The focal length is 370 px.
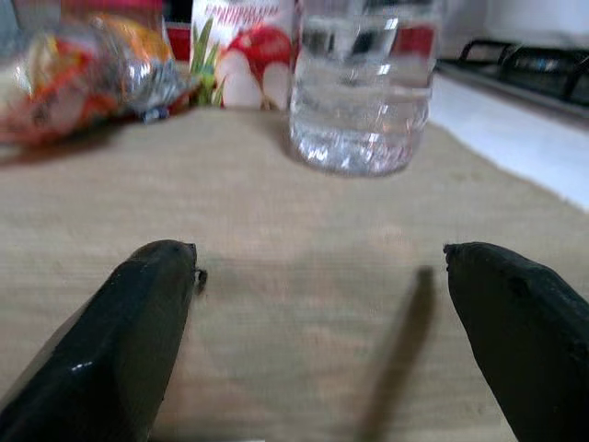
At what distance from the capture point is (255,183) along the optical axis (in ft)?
0.479

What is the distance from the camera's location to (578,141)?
262 millimetres

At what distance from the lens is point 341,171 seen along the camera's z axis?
155 millimetres

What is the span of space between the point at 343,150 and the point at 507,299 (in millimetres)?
93

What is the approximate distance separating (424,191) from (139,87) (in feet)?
0.502

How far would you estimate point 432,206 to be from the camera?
0.138 meters

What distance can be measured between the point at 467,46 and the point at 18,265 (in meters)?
0.601

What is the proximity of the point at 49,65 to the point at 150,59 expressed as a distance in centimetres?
6.9

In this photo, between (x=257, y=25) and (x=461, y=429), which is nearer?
(x=461, y=429)

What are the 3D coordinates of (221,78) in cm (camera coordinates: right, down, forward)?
(-4.6, -9.0, 24.0)

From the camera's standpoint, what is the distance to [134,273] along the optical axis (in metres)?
0.073

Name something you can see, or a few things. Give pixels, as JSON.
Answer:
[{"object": "bottle", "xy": [363, 87]}]

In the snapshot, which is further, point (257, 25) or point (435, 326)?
point (257, 25)

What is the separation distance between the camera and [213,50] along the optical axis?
0.764ft

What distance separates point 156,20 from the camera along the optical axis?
0.758 feet

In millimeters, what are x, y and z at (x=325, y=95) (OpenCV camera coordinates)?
(12, -47, 144)

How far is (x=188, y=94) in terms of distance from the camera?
0.759 feet

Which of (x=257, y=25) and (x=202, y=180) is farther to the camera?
(x=257, y=25)
